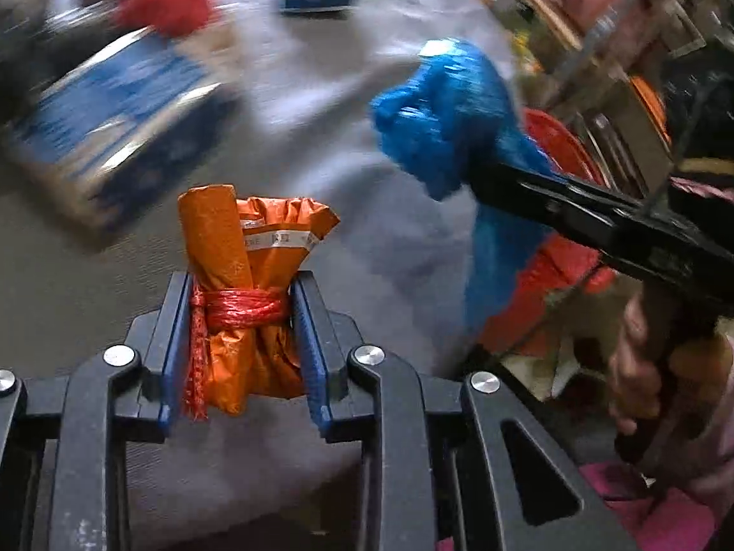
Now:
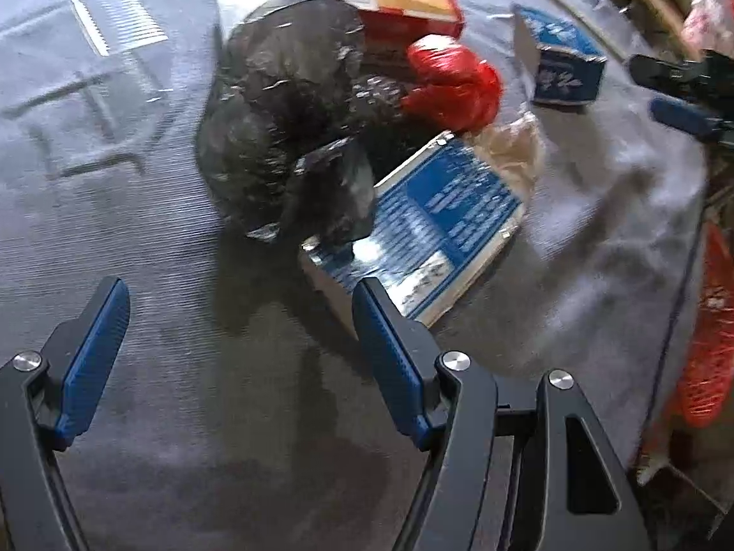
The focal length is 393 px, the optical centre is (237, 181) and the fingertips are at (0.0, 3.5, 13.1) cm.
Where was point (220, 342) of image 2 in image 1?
out of view
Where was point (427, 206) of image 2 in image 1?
[107, 84]
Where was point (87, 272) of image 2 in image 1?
out of view
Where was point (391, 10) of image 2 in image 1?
out of view
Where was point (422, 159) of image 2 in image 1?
[114, 51]
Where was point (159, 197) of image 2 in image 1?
out of view
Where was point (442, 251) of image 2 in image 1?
[115, 116]
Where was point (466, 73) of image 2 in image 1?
out of view
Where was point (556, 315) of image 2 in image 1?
[302, 183]
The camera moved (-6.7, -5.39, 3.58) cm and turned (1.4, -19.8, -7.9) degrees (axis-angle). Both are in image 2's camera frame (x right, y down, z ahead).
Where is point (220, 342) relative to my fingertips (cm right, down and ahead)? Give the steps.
Match in image 1: out of view, so can't triangulate
Depth by eye ~ 16.1 cm
Right of the camera ~ -0.7 cm
Down from the camera ~ 7.0 cm
Offset = (right, down, depth) - fingertips = (-0.7, 7.0, 16.1) - (0.0, 3.5, 13.1) = (-0.7, 3.5, 3.0) cm
Would closing now pinch that exact spot? no
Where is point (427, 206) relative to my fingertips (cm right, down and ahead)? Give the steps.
Match in image 1: (107, 84)
Lens distortion: too large to triangulate
Depth by eye ~ 14.5 cm
Right of the camera ~ 7.7 cm
Down from the camera ~ 1.0 cm
Offset = (right, down, depth) - fingertips = (7.7, 1.0, 14.5) - (0.0, 3.5, 13.1) = (7.7, -2.5, 1.4) cm
Would closing now pinch that exact spot? no
